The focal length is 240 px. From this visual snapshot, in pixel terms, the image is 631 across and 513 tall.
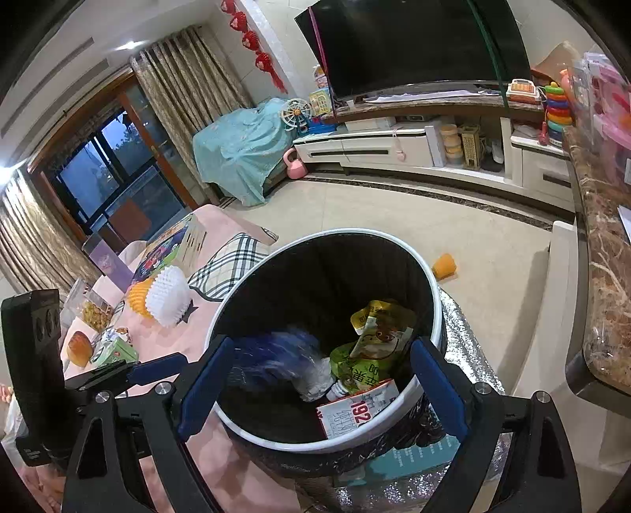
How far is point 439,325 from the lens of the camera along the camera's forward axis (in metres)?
0.128

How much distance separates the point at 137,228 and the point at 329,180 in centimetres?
333.6

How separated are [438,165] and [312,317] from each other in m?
1.072

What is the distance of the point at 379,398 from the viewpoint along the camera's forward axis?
210 mm

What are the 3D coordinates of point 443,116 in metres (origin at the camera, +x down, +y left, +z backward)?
(-0.729, -0.576, -0.864)

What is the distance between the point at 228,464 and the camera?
0.138m

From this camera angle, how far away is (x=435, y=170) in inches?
39.64

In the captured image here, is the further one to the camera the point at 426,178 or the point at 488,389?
the point at 426,178

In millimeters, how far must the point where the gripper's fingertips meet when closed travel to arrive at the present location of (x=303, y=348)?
131

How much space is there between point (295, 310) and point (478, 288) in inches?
25.09

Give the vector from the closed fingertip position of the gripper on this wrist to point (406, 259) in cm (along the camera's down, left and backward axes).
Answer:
(-4.6, -6.9, -6.1)

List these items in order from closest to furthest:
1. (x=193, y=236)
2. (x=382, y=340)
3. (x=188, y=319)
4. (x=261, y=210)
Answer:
(x=382, y=340)
(x=188, y=319)
(x=193, y=236)
(x=261, y=210)

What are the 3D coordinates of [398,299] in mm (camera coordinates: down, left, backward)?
(29, -79, -236)

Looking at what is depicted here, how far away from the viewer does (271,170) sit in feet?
5.857

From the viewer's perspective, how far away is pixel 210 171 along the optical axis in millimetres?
2041

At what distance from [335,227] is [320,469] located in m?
1.159

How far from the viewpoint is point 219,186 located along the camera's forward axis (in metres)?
2.406

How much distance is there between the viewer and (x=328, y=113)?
4.440 feet

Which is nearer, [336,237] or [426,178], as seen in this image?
[336,237]

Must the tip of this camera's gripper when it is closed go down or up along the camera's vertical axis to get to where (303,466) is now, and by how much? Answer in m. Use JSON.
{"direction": "down", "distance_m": 0.081}

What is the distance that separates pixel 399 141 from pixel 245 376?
1.212 m

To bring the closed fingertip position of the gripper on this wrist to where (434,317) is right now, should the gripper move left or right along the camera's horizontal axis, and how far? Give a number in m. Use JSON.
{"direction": "right", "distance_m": 0.069}

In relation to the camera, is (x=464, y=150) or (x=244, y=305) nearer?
(x=244, y=305)

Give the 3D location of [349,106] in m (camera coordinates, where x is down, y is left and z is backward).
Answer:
(-0.997, -0.171, -1.220)

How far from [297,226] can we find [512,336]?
1.184m

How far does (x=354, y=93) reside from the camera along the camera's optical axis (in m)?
1.185

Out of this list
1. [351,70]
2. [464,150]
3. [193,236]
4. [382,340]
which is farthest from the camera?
[351,70]
